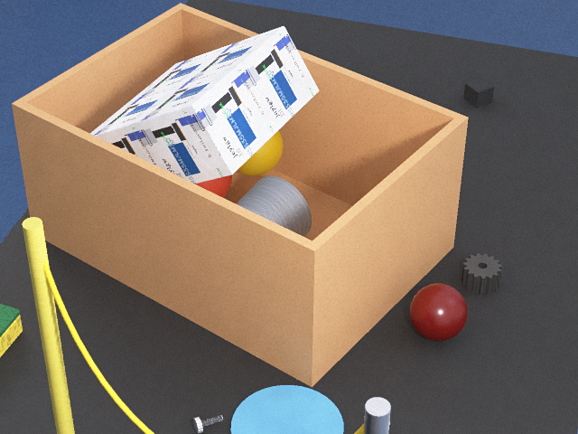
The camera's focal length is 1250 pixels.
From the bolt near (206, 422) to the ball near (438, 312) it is 0.25 metres.
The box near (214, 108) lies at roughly 1.18 metres from the camera.
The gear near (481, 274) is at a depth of 1.29 metres.
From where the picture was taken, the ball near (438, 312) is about 1.21 metres away.
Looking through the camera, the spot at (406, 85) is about 1.61 metres away.
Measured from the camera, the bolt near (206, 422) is 1.15 metres away.
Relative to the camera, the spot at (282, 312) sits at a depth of 1.16 metres.
